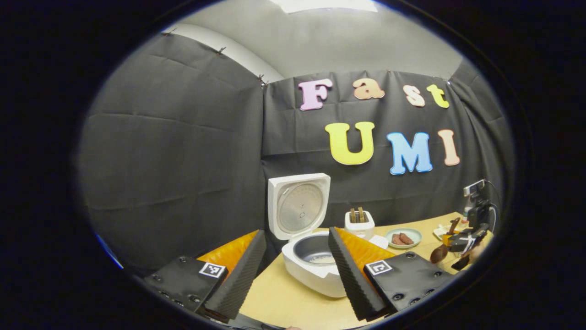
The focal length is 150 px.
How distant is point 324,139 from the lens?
1.034 m

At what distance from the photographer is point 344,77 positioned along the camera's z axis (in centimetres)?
100.5

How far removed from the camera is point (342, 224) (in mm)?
929

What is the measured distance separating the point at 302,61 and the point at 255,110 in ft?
6.778

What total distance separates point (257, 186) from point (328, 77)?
1.259 meters

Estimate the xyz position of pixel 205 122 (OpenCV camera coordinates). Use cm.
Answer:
(-52.4, -30.2, 72.3)

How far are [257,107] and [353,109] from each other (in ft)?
2.785

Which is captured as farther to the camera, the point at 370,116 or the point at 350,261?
the point at 370,116

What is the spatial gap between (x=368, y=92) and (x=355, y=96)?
117 millimetres

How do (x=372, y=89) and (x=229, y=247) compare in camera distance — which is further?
(x=372, y=89)

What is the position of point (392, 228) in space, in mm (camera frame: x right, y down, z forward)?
(647, 453, 712)

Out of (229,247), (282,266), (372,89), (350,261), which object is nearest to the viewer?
(350,261)

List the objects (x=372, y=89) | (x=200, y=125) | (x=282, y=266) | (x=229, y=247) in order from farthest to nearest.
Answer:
(x=372, y=89)
(x=200, y=125)
(x=282, y=266)
(x=229, y=247)

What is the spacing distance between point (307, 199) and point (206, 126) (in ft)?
2.405

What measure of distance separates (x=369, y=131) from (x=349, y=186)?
17.95 inches

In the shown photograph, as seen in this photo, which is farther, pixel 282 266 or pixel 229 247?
pixel 282 266

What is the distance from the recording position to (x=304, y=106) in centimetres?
113.4

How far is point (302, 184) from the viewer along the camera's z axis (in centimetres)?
50.1

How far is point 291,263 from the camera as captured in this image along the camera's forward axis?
1.328 ft

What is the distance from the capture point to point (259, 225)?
108.7 centimetres

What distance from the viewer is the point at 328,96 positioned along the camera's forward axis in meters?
1.053

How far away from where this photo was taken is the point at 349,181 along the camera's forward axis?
0.939 metres

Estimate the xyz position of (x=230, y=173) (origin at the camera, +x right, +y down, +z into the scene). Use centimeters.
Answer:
(-42.0, 4.8, 90.8)
